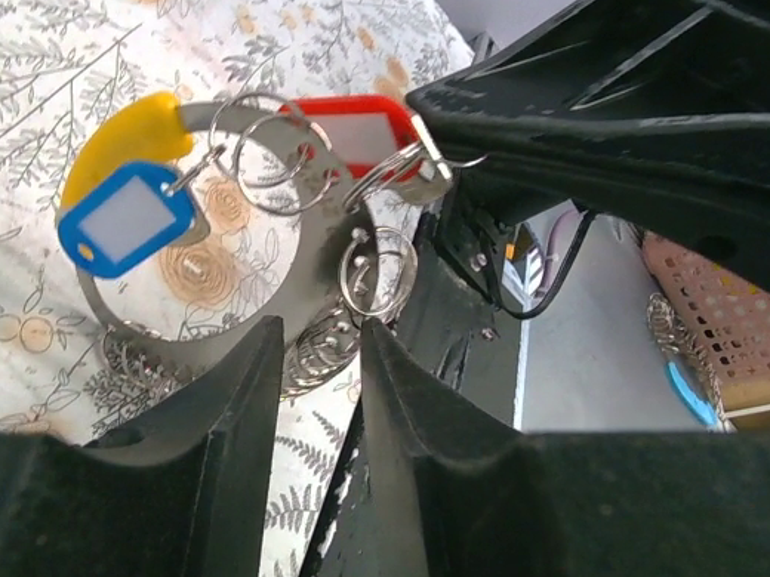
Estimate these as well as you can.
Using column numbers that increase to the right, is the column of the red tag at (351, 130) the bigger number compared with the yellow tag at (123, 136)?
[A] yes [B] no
A
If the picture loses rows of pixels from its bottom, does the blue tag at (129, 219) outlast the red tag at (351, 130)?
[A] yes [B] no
B
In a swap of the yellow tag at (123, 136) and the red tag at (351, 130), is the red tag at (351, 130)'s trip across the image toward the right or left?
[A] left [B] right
A
